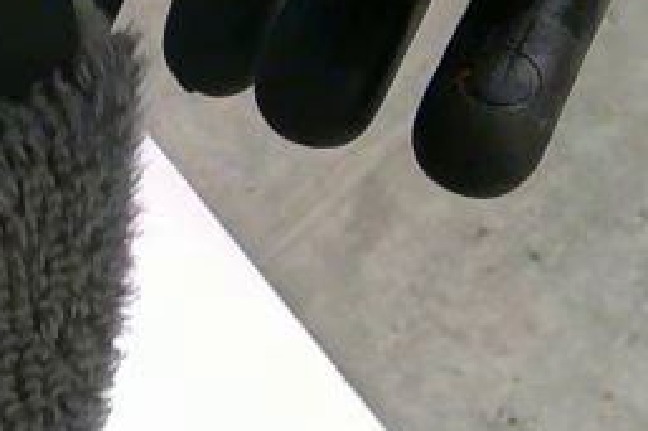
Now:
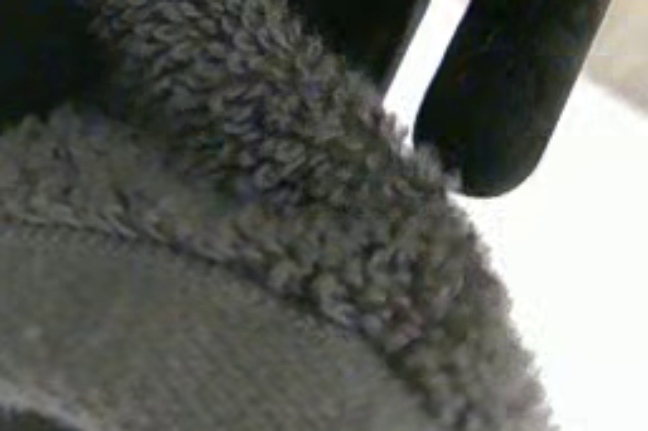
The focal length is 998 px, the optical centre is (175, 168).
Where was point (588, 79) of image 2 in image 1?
[258, 267]
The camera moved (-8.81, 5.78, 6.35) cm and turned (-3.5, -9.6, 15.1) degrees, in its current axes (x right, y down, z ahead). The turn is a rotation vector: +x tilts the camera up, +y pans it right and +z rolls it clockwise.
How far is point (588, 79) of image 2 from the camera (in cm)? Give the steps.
In image 1: (258, 267)
Lens distortion: small
Without the rotation = (258, 267) rotated by (3.5, 9.6, -15.1) degrees = (444, 160)
Parallax in x = 444 - 588 = -144 px
Pixels from centre = 444 - 175 = 269 px
Depth = (focal length · move right - pixels from centre · move ahead) / parallax = (998 · (-8.81) - 269 · 6.35) / (-144) = (-8792.38 - 1708.15) / (-144) = -10500.53 / (-144) = 72.9 cm
